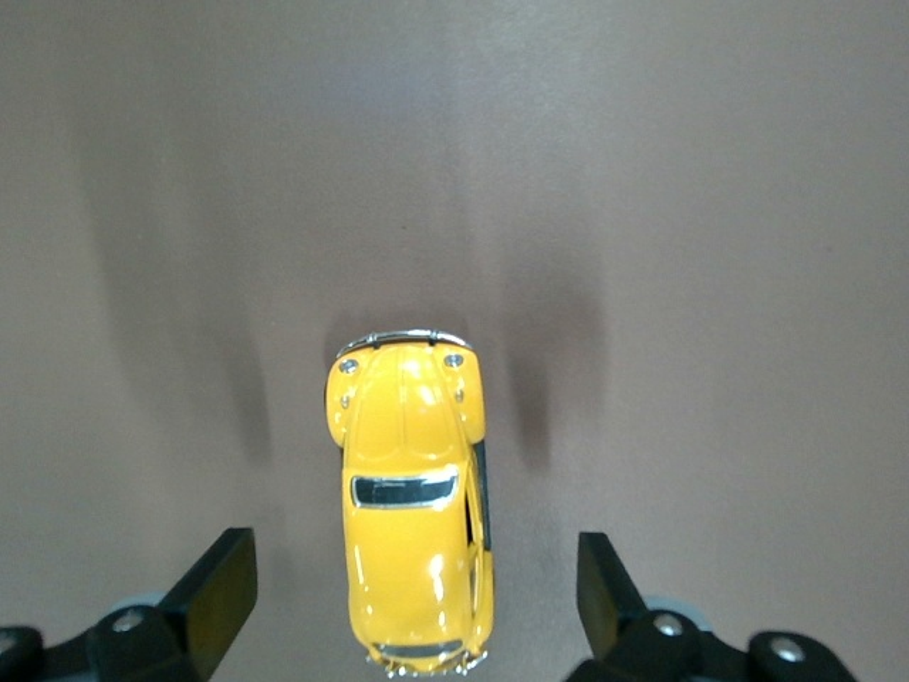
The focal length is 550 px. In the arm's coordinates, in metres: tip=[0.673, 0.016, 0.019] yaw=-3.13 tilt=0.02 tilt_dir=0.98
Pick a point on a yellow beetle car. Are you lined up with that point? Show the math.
Yellow beetle car: at (405, 415)
Where the gripper would land: (421, 543)
Error right in the image ≈ -0.004 m
Error up in the image ≈ 0.042 m
Image right, in the arm's axes = (cos(yaw), sin(yaw)) = (cos(-3.13), sin(-3.13)) = (-1.000, -0.012)
Image up, in the arm's axes = (-sin(yaw), cos(yaw)) = (0.012, -1.000)
Move = error right · image right + error up · image up = -0.004 · (-1.000, -0.012) + 0.042 · (0.012, -1.000) = (0.005, -0.042) m
New position = tip + move = (0.673, 0.016) + (0.005, -0.042) = (0.678, -0.026) m
Length of the move = √(0.005² + (-0.042)²) = 0.042 m
Lined up (within 0.02 m)? 0.042 ≥ 0.02, so no
